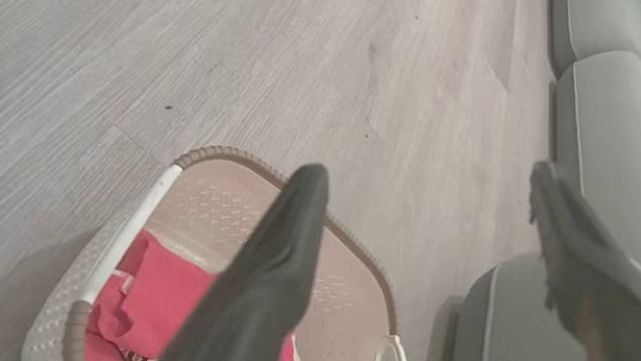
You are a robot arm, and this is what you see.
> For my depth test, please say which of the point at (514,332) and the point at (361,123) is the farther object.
The point at (361,123)
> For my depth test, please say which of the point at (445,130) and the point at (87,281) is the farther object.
The point at (445,130)
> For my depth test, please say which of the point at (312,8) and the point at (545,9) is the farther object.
The point at (545,9)
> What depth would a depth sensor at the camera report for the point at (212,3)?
Approx. 71.3 centimetres
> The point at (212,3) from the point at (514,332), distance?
Approx. 63.0 centimetres
